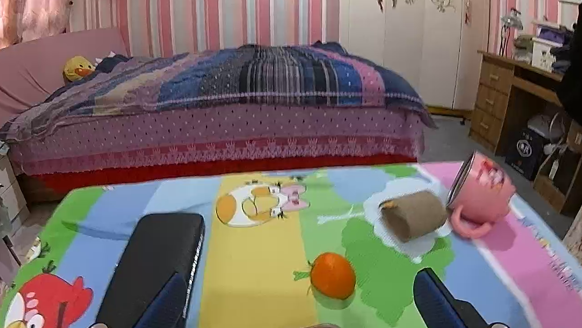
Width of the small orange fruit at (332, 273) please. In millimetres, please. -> 38 mm
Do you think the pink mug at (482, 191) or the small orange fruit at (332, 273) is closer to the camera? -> the small orange fruit
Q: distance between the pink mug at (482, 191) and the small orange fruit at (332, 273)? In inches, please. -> 8 in
